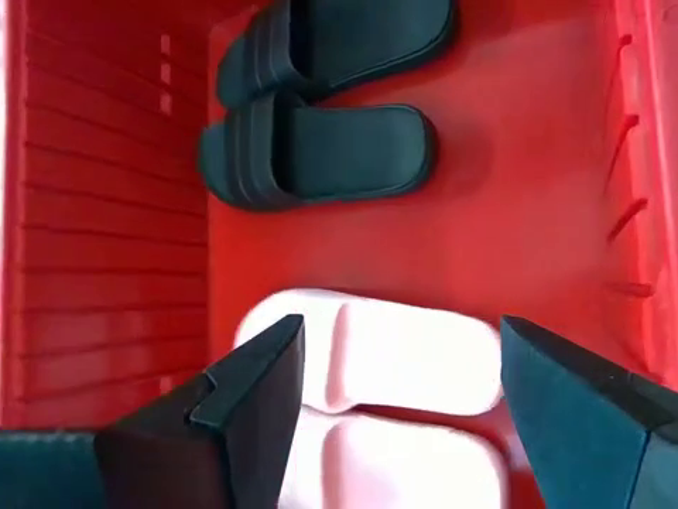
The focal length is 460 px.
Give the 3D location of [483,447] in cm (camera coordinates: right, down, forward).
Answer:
(11.3, 15.1, 34.8)

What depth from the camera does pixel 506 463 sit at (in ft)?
1.145

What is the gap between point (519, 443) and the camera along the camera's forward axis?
1.130ft

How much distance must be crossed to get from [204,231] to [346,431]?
0.253 m

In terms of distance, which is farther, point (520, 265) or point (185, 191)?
point (185, 191)

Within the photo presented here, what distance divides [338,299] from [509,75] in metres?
0.237

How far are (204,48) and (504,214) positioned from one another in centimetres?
36.2

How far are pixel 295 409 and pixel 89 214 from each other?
14.14 inches

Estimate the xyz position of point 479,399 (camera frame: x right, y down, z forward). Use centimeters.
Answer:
(11.2, 11.5, 35.5)

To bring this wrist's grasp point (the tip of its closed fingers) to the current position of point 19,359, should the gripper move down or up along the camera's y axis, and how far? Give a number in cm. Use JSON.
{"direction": "down", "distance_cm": 5.5}

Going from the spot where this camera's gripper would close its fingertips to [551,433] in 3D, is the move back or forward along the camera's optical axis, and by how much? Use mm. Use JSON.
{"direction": "back", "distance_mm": 29}

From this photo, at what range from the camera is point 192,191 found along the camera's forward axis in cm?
48.4

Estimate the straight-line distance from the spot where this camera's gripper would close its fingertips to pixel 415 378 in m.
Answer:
0.288

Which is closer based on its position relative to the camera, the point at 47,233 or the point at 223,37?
the point at 47,233

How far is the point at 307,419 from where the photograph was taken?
1.327 ft

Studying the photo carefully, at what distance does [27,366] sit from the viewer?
13.48 inches

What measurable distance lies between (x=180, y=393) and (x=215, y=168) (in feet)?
1.351

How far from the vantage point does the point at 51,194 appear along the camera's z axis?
0.364 m

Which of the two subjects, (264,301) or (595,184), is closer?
(595,184)

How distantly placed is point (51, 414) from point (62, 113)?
0.234 m

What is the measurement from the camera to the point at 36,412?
34.5 cm

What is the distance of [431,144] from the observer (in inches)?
14.98

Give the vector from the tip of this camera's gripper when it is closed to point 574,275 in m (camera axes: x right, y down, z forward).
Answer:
(0.164, -0.004, 0.231)

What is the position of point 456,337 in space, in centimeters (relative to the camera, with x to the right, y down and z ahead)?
(9.7, 6.8, 37.0)

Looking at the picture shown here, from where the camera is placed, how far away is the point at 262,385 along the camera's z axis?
0.240 feet
